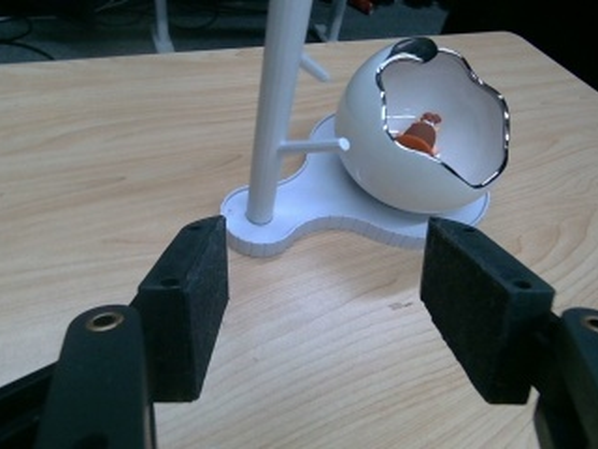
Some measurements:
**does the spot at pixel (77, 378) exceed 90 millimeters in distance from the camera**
Nope

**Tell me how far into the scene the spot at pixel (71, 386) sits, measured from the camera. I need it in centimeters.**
5

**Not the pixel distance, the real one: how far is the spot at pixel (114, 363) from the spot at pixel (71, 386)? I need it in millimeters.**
6

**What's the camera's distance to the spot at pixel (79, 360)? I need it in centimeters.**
6

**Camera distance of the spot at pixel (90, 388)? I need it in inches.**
2

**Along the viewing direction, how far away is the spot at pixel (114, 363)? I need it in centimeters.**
6

